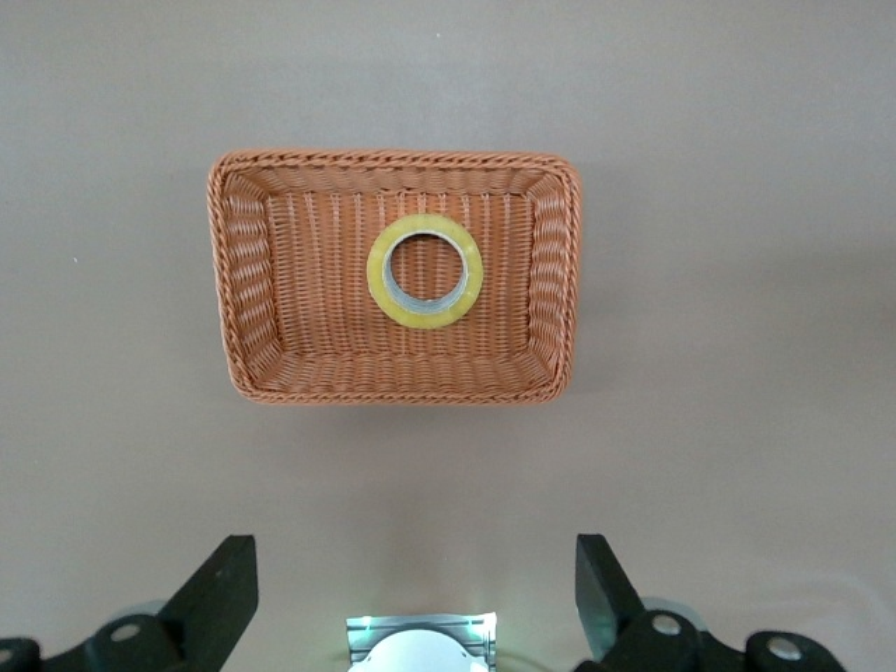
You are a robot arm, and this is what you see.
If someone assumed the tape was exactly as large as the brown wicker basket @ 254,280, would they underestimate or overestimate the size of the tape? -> overestimate
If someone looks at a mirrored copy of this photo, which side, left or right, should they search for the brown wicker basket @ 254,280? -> right
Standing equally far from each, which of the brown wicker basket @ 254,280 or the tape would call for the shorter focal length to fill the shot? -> the brown wicker basket
